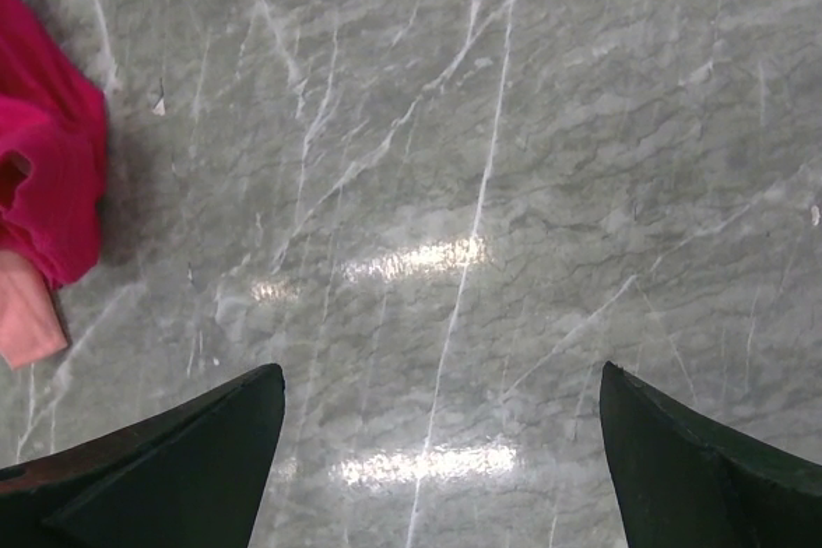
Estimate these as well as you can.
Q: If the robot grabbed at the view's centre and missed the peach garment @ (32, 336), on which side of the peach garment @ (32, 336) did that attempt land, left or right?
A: right
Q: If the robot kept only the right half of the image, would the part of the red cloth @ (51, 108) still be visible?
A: no
